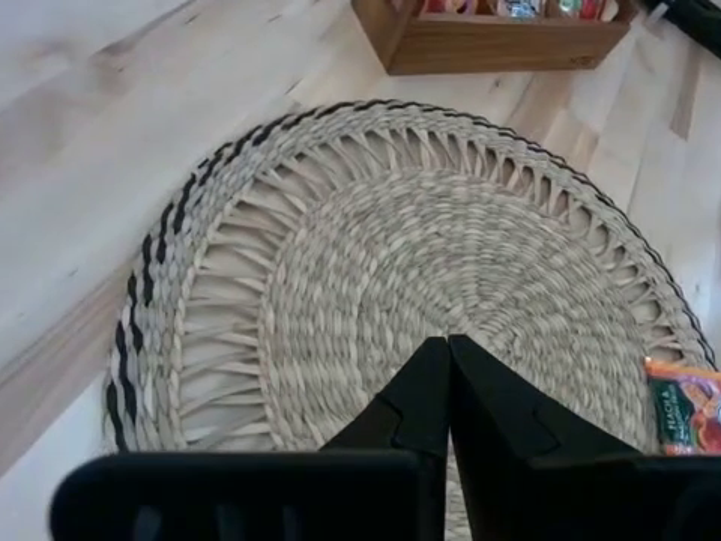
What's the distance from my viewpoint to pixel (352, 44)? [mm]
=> The depth is 368 mm.
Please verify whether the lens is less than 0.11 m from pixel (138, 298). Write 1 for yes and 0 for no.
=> 0
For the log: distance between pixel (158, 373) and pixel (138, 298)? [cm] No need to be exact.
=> It comes to 4 cm.
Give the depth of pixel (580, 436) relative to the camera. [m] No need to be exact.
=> Looks like 0.06 m.
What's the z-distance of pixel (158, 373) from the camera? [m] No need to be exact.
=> I'd say 0.22 m.
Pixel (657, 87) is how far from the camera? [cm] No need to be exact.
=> Its depth is about 49 cm.
